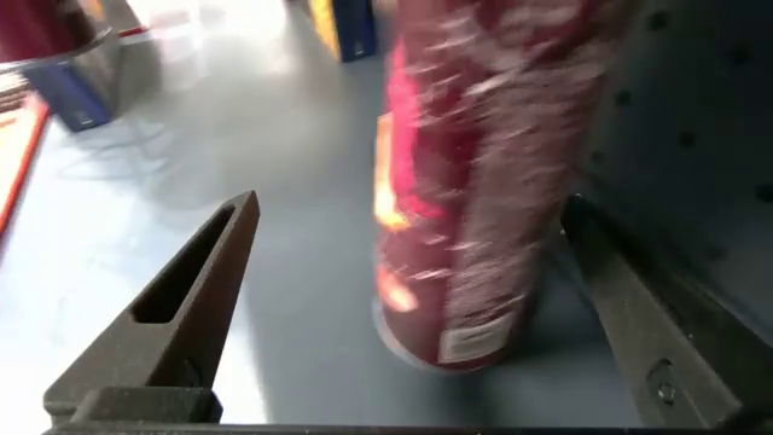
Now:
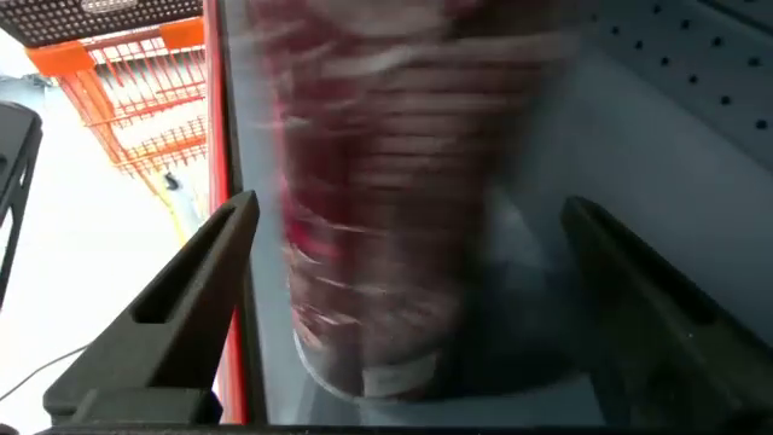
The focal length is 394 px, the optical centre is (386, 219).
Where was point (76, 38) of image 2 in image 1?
out of view
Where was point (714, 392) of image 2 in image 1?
on the gripper
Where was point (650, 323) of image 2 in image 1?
on the gripper
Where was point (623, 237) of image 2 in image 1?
on the gripper
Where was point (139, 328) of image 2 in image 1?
on the gripper
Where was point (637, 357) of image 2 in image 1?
on the gripper
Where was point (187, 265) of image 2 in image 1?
on the gripper
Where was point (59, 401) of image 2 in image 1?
on the gripper
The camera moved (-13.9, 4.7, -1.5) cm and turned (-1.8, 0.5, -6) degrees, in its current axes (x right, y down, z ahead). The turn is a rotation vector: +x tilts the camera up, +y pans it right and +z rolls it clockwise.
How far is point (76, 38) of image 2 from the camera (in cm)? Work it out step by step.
Same point in image 1: out of view, so can't triangulate
Depth by eye: about 60.7 cm
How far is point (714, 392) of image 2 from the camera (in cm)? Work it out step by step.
Same point in image 1: it moves with the camera, so can't triangulate
Depth by eye: about 6.5 cm
